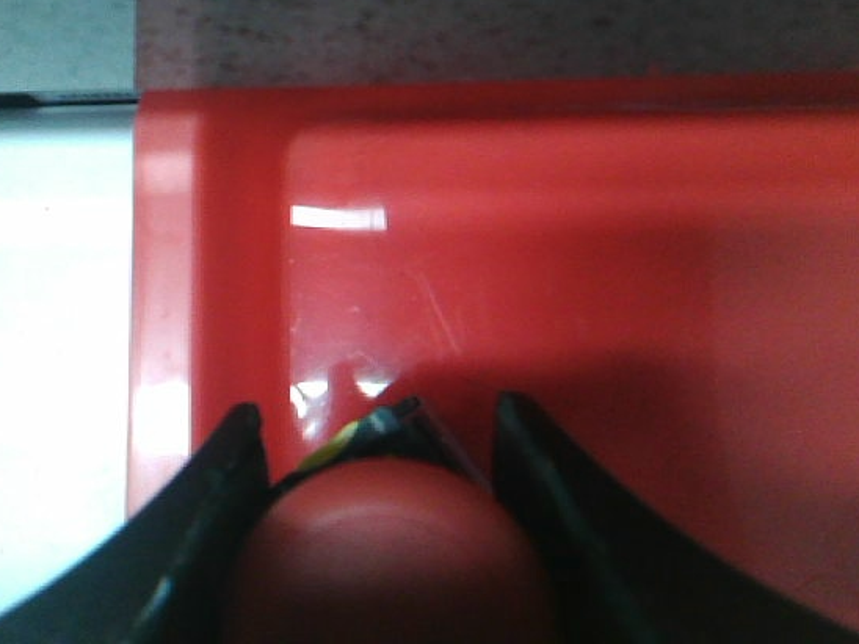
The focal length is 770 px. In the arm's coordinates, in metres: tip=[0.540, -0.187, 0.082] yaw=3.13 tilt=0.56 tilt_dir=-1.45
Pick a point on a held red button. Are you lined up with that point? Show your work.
Held red button: at (389, 558)
Spot straight below the gripper: (389, 460)
Offset right in the image: about 0.003 m
Offset up in the image: about -0.008 m
Image right, in the arm's axes = (cos(yaw), sin(yaw)) = (cos(3.13), sin(3.13)) = (-1.000, 0.012)
Image up, in the arm's axes = (-sin(yaw), cos(yaw)) = (-0.012, -1.000)
Move = offset right * image right + offset up * image up = 0.003 * (-1.000, 0.012) + (-0.008) * (-0.012, -1.000) = (-0.003, 0.008) m
New position = tip + move = (0.540, -0.187) + (-0.003, 0.008) = (0.537, -0.179) m
Distance to move = sqrt((-0.003)^2 + 0.008^2) = 0.009 m
Lined up (within 0.02 m)? 0.009 < 0.02, so yes
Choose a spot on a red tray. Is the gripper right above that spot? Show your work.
Red tray: at (582, 238)
Spot straight below the gripper: (389, 460)
Offset right in the image: about 0.040 m
Offset up in the image: about 0.041 m
Image right, in the arm's axes = (cos(yaw), sin(yaw)) = (cos(3.13), sin(3.13)) = (-1.000, 0.012)
Image up, in the arm's axes = (-sin(yaw), cos(yaw)) = (-0.012, -1.000)
Move = offset right * image right + offset up * image up = 0.040 * (-1.000, 0.012) + 0.041 * (-0.012, -1.000) = (-0.040, -0.041) m
New position = tip + move = (0.540, -0.187) + (-0.040, -0.041) = (0.500, -0.228) m
Distance to move = sqrt((-0.040)^2 + (-0.041)^2) = 0.057 m
Lined up (within 0.02 m)? 0.057 >= 0.02, so no
